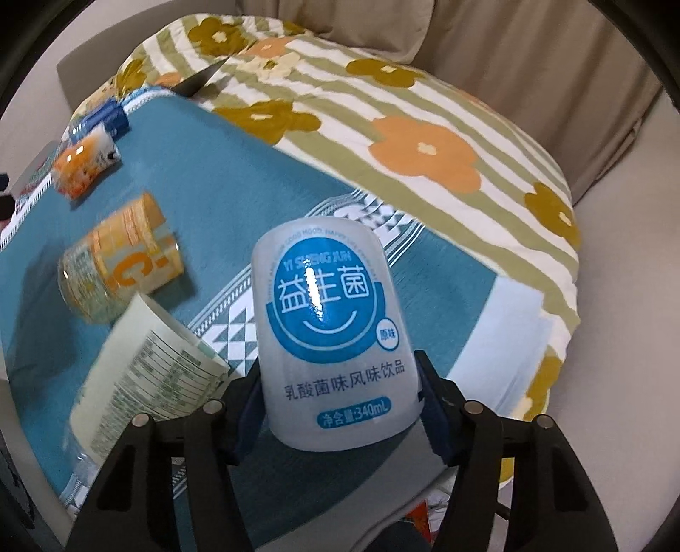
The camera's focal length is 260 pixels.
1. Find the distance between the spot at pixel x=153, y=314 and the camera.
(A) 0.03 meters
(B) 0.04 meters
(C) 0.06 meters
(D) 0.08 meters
(D)
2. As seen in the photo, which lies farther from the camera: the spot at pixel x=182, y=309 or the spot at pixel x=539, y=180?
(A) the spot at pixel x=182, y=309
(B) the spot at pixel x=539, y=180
(B)
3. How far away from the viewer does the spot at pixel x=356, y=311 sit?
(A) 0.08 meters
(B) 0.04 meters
(A)
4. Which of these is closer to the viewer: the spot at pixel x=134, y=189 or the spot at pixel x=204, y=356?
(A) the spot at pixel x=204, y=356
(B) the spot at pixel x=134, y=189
(A)
